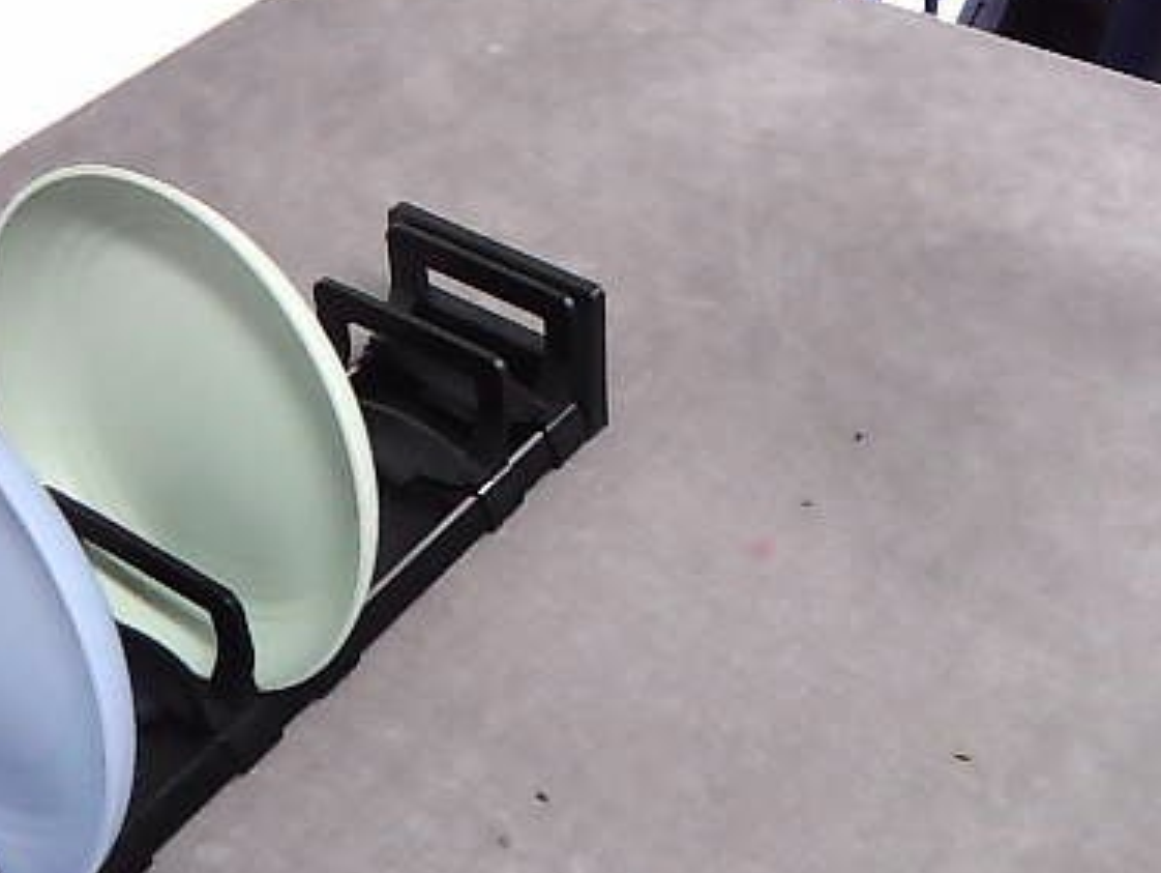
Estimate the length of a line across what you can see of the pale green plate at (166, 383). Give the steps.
True size ≈ 19.1 cm
Opposite edges: (1, 222), (371, 572)
Size in pixels = √((371 - 1)² + (572 - 222)²) = 509 px
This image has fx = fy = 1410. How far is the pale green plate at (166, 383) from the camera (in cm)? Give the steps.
Depth = focal length × true size / size in pixels = 1410 × 19.1 / 509 = 52.9 cm
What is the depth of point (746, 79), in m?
0.869
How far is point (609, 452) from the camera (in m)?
0.666
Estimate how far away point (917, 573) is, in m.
0.612
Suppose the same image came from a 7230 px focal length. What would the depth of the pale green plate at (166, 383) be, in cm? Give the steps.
Depth = focal length × true size / size in pixels = 7230 × 19.1 / 509 = 271.3 cm
